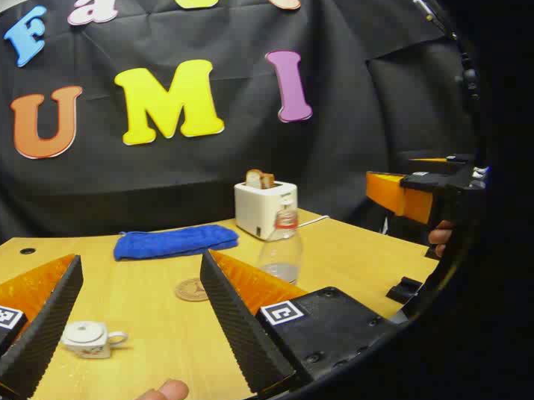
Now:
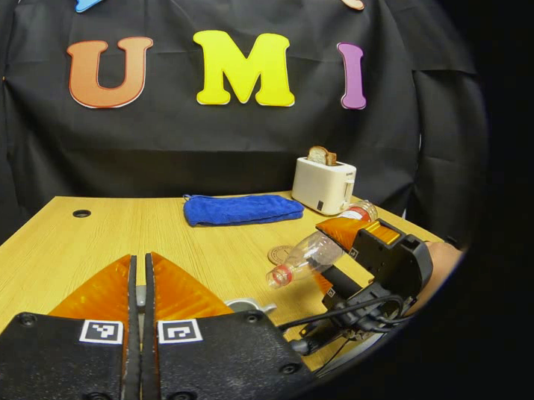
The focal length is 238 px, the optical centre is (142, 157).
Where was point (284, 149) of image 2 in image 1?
[218, 178]
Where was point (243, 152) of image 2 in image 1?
[175, 185]
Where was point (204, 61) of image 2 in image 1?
[126, 102]
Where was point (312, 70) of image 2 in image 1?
[241, 89]
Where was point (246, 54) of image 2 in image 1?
[166, 87]
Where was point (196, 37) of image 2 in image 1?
[117, 79]
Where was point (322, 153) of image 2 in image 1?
[257, 176]
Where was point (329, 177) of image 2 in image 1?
[263, 201]
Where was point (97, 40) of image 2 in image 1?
[35, 94]
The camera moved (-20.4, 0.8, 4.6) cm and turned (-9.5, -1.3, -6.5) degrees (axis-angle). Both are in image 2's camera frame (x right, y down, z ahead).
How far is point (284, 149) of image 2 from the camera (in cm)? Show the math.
Same point in image 1: (218, 178)
Lens distortion: too large to triangulate
Depth ≈ 68.7 cm
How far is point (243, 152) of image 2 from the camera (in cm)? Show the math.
Same point in image 1: (175, 185)
Lens distortion: too large to triangulate
Depth ≈ 70.6 cm
